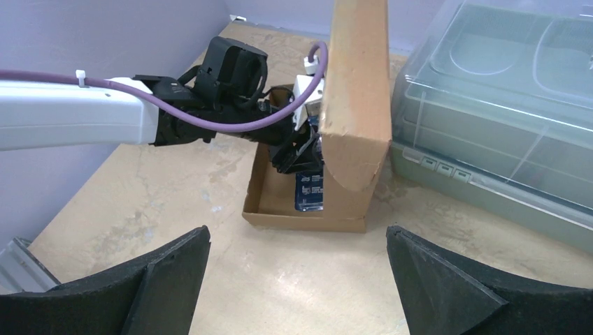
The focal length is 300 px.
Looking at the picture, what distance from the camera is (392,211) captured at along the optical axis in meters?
0.468

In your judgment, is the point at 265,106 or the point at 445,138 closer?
the point at 445,138

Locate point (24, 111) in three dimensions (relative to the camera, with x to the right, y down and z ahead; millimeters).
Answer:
(-222, -48, 240)

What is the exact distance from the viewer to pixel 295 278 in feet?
1.479

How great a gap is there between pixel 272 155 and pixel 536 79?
32.1 centimetres

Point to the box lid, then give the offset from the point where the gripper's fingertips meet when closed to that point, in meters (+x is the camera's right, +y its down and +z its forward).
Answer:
(356,105), offset (0.049, -0.083, 0.111)

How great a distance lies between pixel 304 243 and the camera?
18.65 inches

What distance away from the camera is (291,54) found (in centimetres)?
70.1

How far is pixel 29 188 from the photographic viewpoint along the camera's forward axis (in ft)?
1.933

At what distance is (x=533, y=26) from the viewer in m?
0.315

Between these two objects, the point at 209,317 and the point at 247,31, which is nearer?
the point at 209,317

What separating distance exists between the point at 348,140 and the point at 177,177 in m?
0.449

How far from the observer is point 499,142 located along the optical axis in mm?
310

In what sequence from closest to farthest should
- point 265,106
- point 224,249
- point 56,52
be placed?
point 265,106, point 224,249, point 56,52

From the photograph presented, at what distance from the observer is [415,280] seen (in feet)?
0.365

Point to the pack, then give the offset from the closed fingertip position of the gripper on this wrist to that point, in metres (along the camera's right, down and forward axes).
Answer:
[311, 190], offset (0.018, 0.005, 0.362)

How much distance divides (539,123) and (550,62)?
68mm

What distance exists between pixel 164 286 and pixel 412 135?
34.1 centimetres

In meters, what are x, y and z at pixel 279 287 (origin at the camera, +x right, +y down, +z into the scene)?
(-0.034, 0.173, 0.450)
